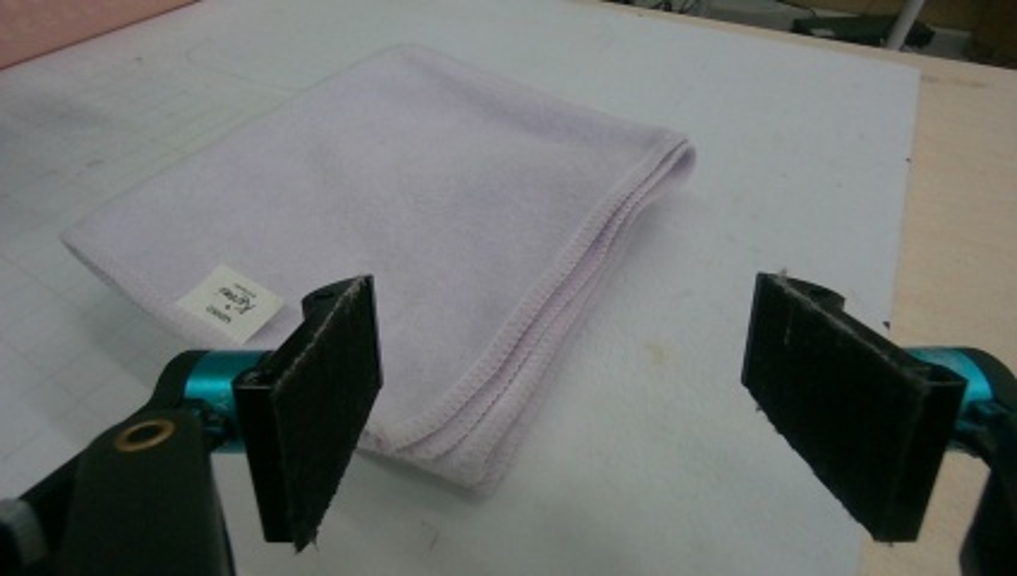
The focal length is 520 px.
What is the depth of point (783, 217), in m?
0.239
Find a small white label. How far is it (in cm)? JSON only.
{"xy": [226, 298], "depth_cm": 16.1}
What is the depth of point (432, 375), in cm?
15.2
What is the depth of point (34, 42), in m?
0.382
